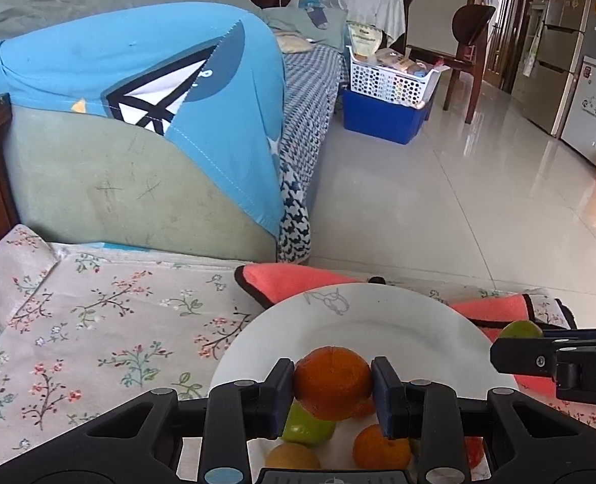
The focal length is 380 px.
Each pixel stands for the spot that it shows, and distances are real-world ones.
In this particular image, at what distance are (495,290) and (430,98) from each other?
1141 mm

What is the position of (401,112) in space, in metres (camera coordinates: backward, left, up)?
(-1.569, -0.444, 0.582)

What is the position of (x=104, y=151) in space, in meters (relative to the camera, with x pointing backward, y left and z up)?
(-0.321, 0.185, 0.089)

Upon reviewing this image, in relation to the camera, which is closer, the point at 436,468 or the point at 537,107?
the point at 436,468

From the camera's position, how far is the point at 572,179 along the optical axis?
5.431ft

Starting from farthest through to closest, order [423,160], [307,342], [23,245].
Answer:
[423,160] → [23,245] → [307,342]

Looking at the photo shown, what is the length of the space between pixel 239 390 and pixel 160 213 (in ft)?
0.945

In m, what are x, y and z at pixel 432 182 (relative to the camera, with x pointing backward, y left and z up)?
(-1.344, -0.498, 0.232)

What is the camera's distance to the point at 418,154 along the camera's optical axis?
156.3 centimetres

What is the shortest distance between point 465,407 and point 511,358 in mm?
98

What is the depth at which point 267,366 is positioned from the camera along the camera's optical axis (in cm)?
24.1

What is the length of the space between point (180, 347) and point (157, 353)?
1.8 cm

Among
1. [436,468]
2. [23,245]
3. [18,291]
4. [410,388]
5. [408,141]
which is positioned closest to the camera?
[436,468]

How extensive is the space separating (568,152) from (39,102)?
288.4cm

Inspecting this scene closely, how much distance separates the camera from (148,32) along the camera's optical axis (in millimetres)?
264

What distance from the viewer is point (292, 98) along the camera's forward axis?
756 millimetres

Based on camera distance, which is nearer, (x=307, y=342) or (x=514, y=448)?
(x=514, y=448)

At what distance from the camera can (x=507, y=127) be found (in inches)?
90.83

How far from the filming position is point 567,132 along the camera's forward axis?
2.224 meters

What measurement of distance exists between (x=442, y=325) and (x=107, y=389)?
24.9cm

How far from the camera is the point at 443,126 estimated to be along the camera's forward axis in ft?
6.612

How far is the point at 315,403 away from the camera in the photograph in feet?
0.419
